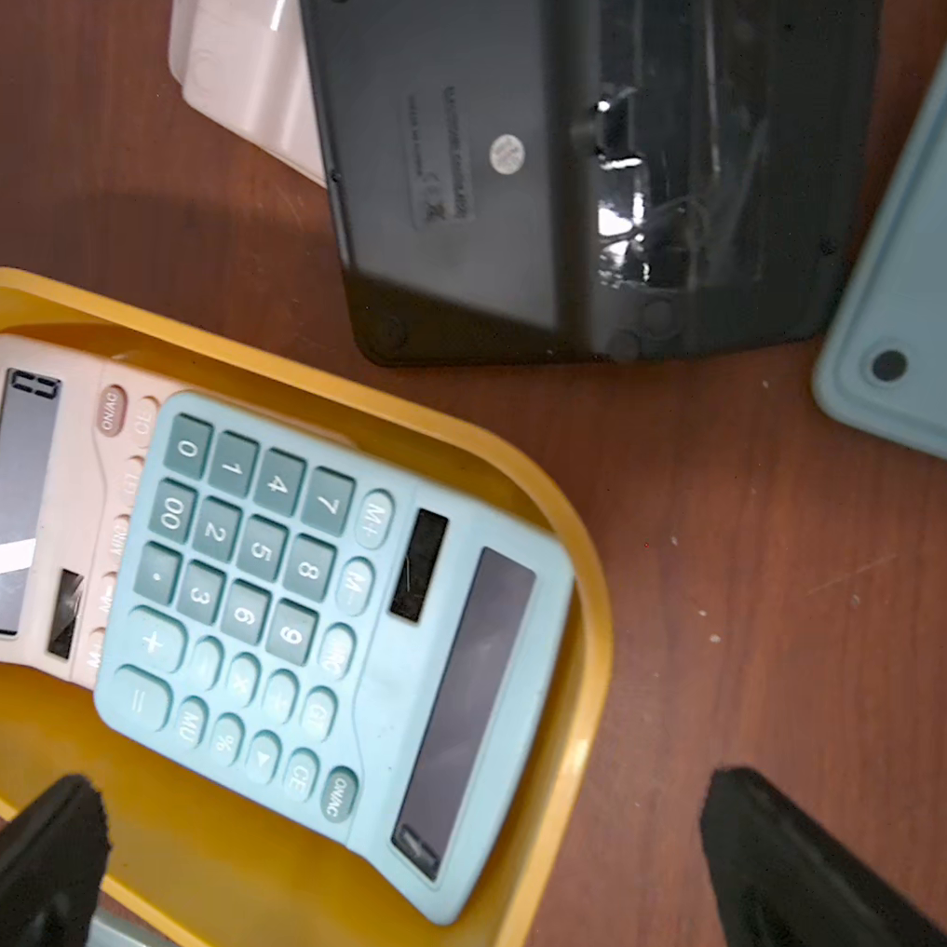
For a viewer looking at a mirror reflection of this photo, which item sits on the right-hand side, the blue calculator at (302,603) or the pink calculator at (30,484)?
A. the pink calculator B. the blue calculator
A
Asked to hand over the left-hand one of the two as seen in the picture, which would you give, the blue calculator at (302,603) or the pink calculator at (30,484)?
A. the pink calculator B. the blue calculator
A
